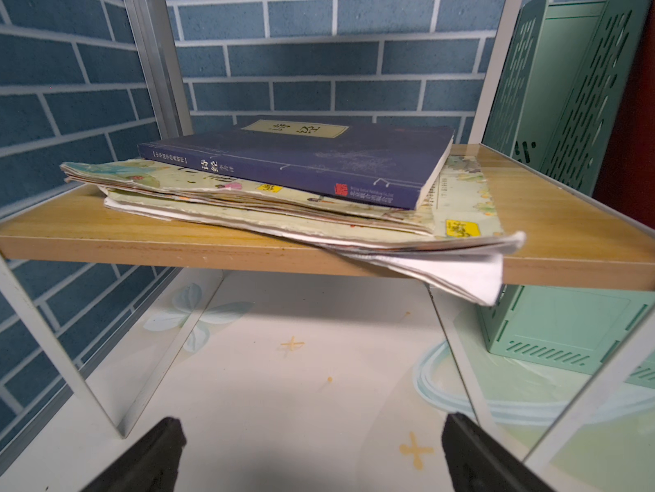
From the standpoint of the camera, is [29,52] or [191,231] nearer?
[191,231]

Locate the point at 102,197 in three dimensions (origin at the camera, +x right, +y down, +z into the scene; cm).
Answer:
(-13.2, -2.6, 15.6)

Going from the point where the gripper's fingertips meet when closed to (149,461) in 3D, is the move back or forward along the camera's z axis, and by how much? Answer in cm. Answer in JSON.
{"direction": "back", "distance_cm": 2.7}

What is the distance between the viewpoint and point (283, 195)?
0.452 feet

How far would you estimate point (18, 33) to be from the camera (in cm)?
24.0

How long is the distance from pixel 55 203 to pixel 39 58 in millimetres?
218

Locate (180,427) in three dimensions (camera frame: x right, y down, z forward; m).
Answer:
(-0.047, 0.054, 0.083)

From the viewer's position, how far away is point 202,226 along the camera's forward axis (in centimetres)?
12.9

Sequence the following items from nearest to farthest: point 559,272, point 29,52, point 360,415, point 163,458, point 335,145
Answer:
1. point 163,458
2. point 559,272
3. point 335,145
4. point 360,415
5. point 29,52

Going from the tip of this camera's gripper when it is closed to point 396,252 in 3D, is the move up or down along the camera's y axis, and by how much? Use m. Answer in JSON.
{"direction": "up", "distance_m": 0.052}

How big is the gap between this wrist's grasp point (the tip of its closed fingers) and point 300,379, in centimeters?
16.0

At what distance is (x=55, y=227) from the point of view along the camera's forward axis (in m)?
0.128

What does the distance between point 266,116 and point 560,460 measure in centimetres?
46.4

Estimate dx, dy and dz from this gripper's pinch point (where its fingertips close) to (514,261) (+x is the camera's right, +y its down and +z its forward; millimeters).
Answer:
(73, -49, 11)

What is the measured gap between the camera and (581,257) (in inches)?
4.07

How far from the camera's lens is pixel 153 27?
1.173 ft

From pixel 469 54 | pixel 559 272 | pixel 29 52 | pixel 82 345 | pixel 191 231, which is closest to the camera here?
pixel 559 272

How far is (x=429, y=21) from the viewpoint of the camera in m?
0.351

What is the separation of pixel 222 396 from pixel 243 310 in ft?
0.338

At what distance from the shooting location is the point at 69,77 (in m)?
0.286

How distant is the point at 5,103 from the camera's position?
0.231 meters

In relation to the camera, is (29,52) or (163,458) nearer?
(163,458)

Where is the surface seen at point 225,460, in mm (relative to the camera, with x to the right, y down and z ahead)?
(-73, 143, 185)

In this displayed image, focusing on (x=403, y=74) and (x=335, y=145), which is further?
(x=403, y=74)

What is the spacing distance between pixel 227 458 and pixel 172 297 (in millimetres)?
210

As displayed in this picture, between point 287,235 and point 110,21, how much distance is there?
41.3 centimetres

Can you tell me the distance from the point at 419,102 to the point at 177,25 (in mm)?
349
